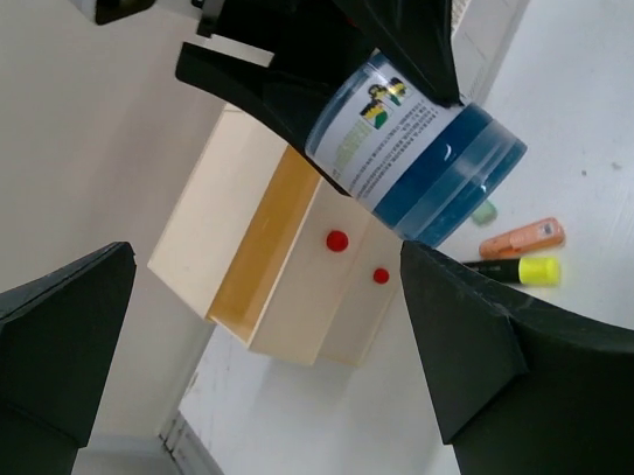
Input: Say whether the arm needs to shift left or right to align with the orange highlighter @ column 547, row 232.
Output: right
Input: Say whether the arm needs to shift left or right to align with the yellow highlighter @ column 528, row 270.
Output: right
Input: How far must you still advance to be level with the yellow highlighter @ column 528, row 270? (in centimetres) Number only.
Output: 14.9
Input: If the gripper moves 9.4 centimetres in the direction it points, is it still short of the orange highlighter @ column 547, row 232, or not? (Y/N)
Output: Y
